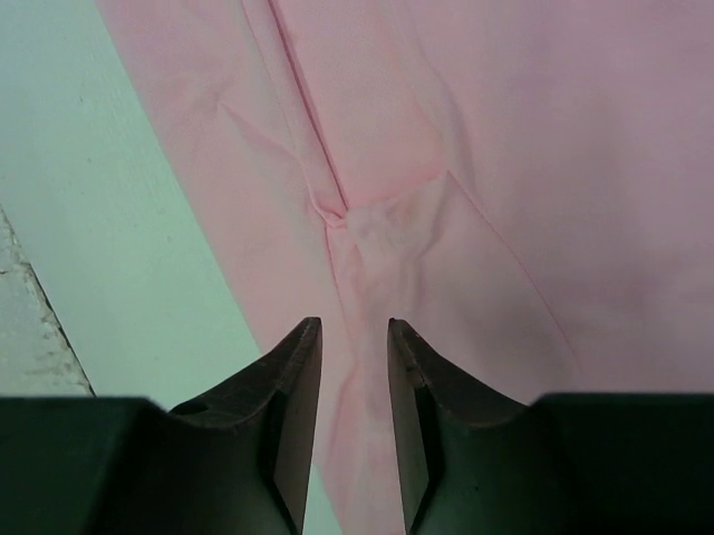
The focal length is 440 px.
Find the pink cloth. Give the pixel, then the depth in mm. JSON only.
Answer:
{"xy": [537, 145], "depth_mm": 176}

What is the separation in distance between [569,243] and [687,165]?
49mm

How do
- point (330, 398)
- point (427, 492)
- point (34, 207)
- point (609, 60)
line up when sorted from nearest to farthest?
point (427, 492) < point (609, 60) < point (330, 398) < point (34, 207)

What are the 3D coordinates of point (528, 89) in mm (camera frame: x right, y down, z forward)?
(68, -69, 171)

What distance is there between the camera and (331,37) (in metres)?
0.192

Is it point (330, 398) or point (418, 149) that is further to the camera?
point (330, 398)

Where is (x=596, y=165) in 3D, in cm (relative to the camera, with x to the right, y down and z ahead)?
(9.5, -3.9, 17.0)

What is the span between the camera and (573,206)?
0.584 feet

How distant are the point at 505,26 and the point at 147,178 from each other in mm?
207

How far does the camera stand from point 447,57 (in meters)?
0.177

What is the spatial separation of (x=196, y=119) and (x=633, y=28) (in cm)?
19.7

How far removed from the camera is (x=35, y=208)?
0.305 metres

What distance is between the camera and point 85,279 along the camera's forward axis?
12.24 inches

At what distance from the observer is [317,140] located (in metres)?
0.209

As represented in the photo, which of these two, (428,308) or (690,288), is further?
(428,308)

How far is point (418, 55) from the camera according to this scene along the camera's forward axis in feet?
0.596

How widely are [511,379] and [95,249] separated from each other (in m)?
0.274

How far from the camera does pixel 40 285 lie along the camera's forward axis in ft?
1.099
